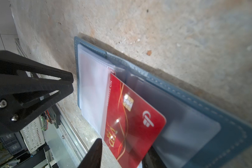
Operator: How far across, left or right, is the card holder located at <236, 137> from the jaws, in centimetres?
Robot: Right: 6.1 centimetres.
